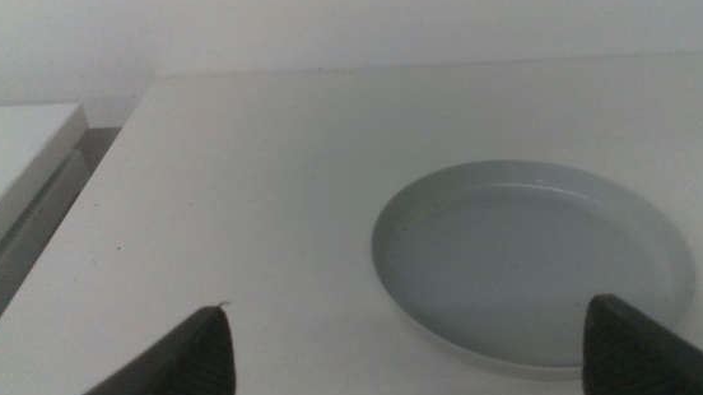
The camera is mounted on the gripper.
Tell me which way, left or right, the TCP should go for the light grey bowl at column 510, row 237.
Right.
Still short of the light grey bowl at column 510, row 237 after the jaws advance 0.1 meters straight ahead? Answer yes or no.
Yes.
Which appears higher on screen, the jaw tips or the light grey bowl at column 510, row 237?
The light grey bowl at column 510, row 237.
